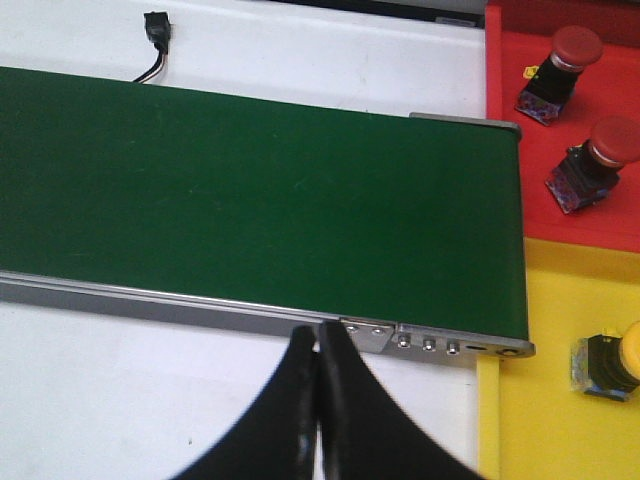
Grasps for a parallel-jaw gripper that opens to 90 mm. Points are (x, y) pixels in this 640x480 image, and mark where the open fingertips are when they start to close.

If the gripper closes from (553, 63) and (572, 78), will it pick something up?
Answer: No

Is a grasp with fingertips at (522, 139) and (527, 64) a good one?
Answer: No

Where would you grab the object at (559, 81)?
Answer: [[527, 55], [596, 87]]

